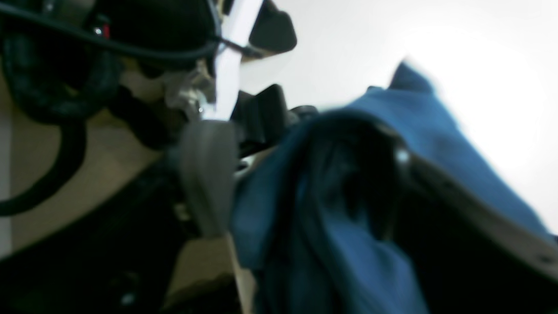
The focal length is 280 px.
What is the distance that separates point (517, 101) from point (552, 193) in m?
0.071

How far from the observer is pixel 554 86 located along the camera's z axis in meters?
0.199

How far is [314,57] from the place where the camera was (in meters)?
0.235

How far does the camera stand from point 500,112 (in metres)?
0.202

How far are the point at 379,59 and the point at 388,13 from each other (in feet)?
0.142

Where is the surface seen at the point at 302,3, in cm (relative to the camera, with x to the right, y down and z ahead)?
(2.1, -13.4, 24.8)

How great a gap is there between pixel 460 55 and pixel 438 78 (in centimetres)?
2.7

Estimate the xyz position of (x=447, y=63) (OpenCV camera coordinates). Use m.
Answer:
(0.134, -0.074, 0.216)

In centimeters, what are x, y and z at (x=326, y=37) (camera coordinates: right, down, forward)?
(4.1, -10.1, 23.7)

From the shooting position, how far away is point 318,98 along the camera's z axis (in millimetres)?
226

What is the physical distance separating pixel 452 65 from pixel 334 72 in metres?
0.093

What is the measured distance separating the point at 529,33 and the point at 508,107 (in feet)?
0.217

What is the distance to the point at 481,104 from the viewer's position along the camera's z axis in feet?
0.673

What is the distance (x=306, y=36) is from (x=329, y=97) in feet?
0.195

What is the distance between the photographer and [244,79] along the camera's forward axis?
0.789ft

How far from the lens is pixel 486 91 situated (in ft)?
0.678

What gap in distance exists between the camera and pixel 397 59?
0.731 feet

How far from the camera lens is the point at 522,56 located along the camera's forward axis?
0.680ft
